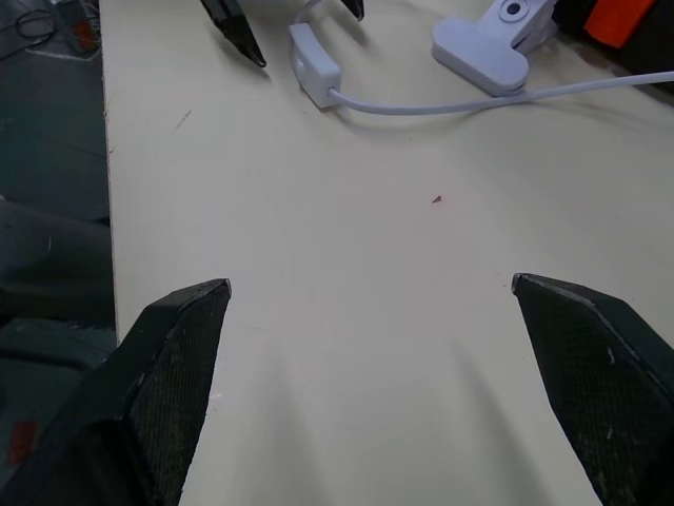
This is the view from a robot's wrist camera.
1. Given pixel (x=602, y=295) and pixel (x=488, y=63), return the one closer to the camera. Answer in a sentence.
That would be pixel (x=602, y=295).
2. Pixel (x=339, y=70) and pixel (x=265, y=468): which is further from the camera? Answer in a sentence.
It would be pixel (x=339, y=70).
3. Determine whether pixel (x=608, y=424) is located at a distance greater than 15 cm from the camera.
no
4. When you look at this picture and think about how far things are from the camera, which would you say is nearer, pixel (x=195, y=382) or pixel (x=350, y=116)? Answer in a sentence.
I'd say pixel (x=195, y=382).
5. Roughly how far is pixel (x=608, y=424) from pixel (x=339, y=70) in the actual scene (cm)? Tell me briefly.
Approximately 21.6 cm.
